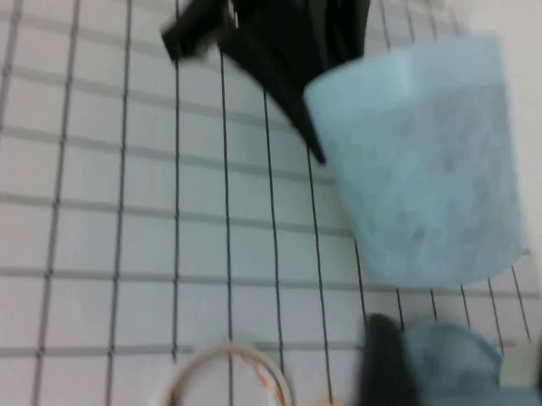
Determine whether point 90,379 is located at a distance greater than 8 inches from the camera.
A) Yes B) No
A)

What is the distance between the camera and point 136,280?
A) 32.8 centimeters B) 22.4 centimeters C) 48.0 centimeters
A)

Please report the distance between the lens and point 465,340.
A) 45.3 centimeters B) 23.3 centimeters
A)

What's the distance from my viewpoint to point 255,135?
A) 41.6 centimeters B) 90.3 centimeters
A)

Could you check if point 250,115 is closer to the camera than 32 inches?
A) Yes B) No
A)

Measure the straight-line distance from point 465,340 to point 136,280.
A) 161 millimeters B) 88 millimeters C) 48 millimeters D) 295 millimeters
D)

